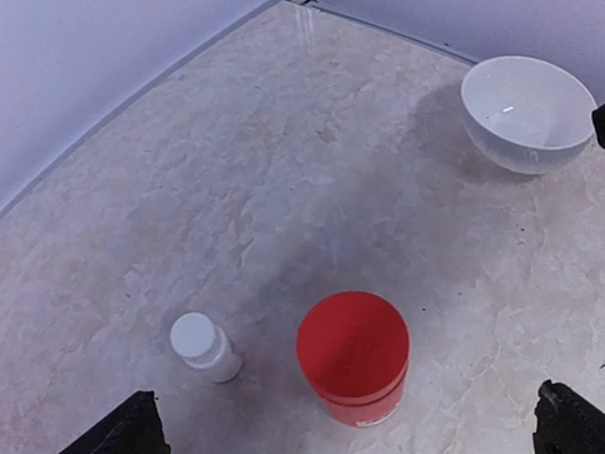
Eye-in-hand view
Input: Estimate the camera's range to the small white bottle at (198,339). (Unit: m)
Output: Around 0.246m.
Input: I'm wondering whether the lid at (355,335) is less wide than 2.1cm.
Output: No.
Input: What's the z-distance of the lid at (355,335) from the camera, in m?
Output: 0.191m or so.
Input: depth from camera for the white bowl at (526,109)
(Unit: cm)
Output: The white bowl at (526,109) sits about 37.2cm away.
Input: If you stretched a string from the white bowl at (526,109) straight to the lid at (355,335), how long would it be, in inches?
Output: Close to 11.0in.
